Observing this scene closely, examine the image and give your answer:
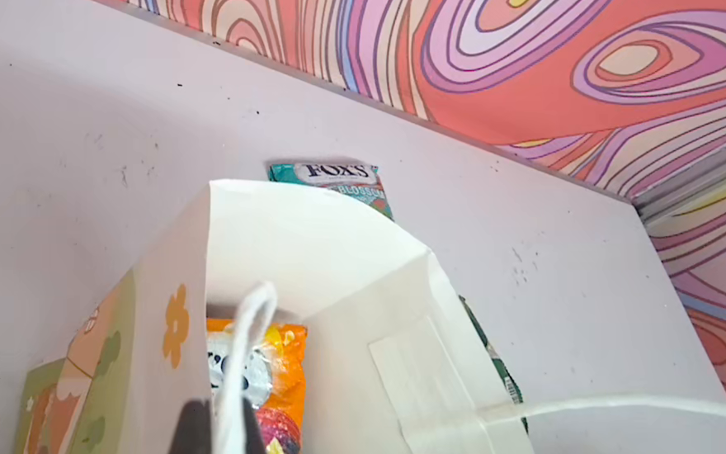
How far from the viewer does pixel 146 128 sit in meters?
0.513

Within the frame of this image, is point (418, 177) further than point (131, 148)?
Yes

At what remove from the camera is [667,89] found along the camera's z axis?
2.857ft

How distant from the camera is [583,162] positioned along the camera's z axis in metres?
0.977

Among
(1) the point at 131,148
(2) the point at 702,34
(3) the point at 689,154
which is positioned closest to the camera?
(1) the point at 131,148

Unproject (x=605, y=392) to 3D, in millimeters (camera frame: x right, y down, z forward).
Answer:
(248, 159, 750)

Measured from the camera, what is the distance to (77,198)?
0.438 metres

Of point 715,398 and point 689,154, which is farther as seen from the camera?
point 689,154

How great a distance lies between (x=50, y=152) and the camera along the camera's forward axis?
1.435ft

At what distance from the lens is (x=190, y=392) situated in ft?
0.485

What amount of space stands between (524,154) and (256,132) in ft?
1.593

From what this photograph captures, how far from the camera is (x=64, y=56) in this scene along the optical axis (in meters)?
0.487

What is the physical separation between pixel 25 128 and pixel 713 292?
0.967m

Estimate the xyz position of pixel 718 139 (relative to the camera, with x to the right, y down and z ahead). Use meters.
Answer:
(0.492, -0.132, 0.973)

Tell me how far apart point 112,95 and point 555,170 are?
71.9 centimetres

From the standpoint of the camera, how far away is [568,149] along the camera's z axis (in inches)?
37.29

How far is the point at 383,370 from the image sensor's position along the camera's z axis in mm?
285

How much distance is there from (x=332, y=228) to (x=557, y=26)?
1.985 ft

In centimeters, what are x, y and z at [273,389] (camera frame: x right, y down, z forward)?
(-4.6, 7.3, 28.8)

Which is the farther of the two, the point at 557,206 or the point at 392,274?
the point at 557,206

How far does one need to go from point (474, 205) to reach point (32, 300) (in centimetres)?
55.4

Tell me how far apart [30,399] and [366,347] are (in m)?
0.222

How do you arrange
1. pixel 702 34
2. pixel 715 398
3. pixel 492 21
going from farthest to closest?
pixel 715 398, pixel 702 34, pixel 492 21
